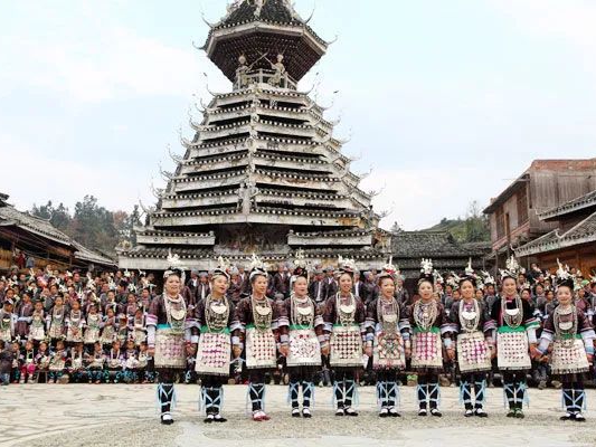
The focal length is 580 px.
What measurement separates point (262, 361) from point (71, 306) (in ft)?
30.0

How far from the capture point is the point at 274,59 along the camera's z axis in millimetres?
30037

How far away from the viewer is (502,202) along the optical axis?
107 feet

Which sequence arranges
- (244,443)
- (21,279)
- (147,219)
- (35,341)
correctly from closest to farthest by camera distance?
1. (244,443)
2. (35,341)
3. (21,279)
4. (147,219)

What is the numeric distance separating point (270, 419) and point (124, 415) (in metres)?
2.26

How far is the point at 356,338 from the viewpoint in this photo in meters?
8.76

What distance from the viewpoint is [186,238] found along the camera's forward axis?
2405cm

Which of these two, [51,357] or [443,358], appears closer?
[443,358]

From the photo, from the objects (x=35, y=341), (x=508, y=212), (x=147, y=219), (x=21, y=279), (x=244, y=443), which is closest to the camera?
(x=244, y=443)

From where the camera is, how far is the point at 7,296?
1520 centimetres

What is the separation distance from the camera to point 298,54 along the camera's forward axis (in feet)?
99.8

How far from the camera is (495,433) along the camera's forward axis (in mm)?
6857

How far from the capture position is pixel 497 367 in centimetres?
892

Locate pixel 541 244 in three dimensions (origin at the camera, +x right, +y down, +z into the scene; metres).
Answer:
(9.14, 0.78, 21.75)

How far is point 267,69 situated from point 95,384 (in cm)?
1999

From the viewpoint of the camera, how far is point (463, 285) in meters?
8.80

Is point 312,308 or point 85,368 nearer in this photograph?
point 312,308

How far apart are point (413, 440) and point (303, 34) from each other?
1021 inches

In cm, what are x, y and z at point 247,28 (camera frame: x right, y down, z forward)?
(-249, -965, 2856)

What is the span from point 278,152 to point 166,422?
19430 mm

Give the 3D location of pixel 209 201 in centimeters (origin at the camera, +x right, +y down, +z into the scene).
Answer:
(-379, -94, 2478)

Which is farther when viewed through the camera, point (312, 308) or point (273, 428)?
point (312, 308)

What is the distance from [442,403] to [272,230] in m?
14.9
